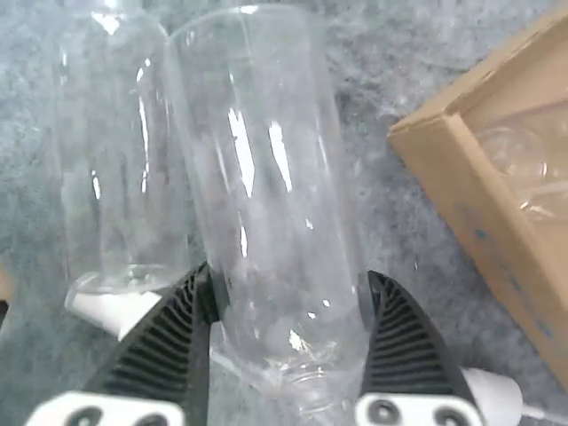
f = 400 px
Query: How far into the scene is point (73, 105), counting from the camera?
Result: Depth: 16.6 centimeters.
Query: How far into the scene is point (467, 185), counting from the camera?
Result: Depth: 13.7 centimeters.
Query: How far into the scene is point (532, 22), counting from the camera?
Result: Depth: 18.0 centimeters.
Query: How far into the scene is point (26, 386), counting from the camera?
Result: Depth: 16.8 centimeters.
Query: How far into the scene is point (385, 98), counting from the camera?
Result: Depth: 17.6 centimeters.
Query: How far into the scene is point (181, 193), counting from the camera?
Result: Depth: 16.9 centimeters.
